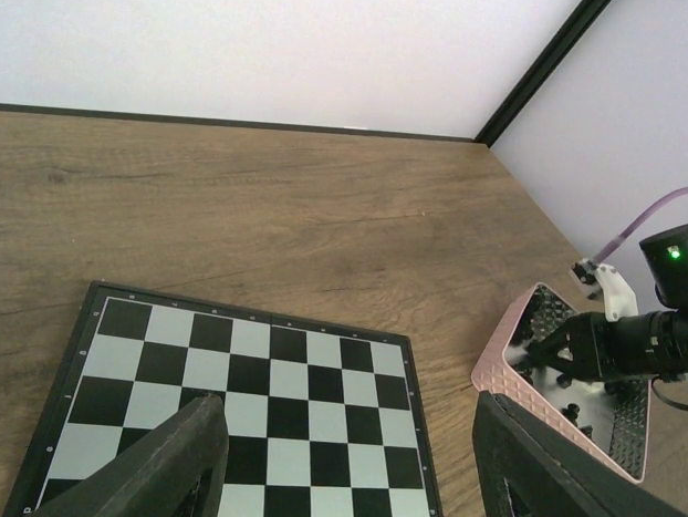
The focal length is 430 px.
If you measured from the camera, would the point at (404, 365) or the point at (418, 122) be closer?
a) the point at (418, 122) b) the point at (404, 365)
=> b
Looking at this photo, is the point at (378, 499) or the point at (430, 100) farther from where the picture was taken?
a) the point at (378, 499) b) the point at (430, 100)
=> b
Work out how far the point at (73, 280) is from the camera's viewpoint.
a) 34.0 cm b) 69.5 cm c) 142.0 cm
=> a
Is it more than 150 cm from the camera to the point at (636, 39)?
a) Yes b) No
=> b
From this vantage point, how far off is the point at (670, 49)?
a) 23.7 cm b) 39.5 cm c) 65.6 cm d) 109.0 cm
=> c
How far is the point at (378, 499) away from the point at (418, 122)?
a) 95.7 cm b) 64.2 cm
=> b
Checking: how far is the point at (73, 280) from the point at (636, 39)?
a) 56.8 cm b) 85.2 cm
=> b
